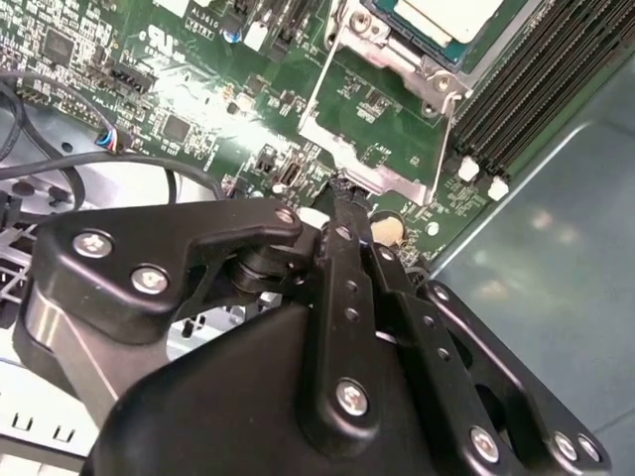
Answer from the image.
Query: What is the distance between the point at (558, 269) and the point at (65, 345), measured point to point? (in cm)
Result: roughly 22.7 cm
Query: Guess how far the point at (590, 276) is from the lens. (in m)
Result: roughly 0.219 m
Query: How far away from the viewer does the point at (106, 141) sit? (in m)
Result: roughly 0.176 m
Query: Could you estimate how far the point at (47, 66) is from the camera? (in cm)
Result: roughly 17.7 cm
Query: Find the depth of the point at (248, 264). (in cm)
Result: roughly 10.8 cm
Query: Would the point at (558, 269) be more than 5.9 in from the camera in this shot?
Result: yes
